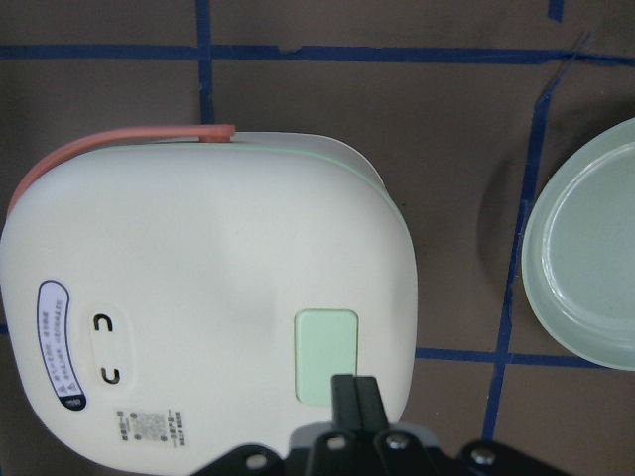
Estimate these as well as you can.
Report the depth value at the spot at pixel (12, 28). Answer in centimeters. 33.9
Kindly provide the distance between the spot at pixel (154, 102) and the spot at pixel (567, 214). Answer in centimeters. 32.0
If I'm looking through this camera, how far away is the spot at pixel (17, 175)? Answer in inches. 14.7
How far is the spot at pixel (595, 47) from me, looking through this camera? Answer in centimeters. 31.4
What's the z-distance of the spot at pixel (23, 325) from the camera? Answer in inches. 7.8
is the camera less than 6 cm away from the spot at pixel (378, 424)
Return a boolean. false
